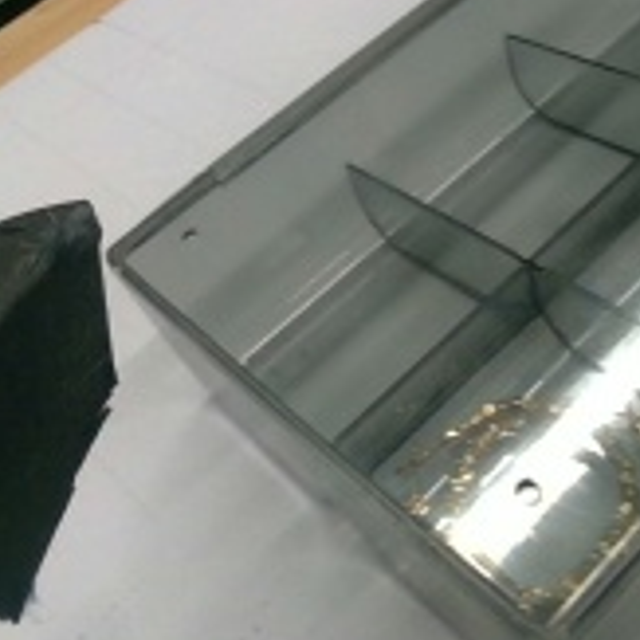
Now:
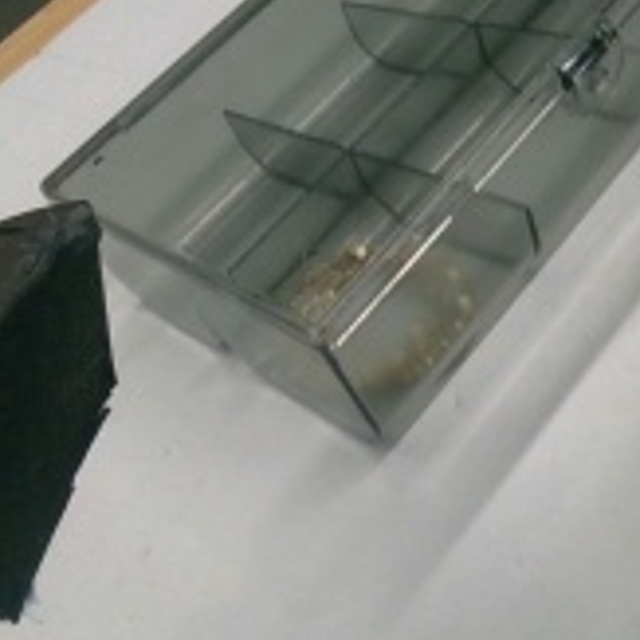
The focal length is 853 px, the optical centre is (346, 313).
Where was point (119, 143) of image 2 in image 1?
[213, 202]
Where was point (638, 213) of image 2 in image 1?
out of view
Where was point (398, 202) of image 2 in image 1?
[577, 335]
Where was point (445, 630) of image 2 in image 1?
out of view
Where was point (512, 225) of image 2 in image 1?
out of view
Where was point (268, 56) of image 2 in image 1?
[410, 97]
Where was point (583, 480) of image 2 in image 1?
out of view
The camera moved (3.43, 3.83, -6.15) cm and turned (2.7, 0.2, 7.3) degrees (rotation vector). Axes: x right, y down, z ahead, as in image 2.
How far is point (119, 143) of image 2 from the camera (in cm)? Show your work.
Same point in image 1: (213, 202)
Lens distortion: small
Without the rotation = (213, 202) rotated by (-2.7, -0.2, -7.3) degrees = (200, 260)
Parallax in y = 260 − 143 = 117 px
Pixels from centre = 260 − 313 = -53 px
Depth = (focal length × move down − pixels from centre × move ahead) / parallax = (853 × 3.83 − (-53) × (-6.15)) / 117 = (3266.99 − 325.95) / 117 = 2941.04 / 117 = 25.1 cm
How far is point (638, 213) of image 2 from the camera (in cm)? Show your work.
Same point in image 1: out of view, so can't triangulate
Depth by eye ≈ 22.0 cm
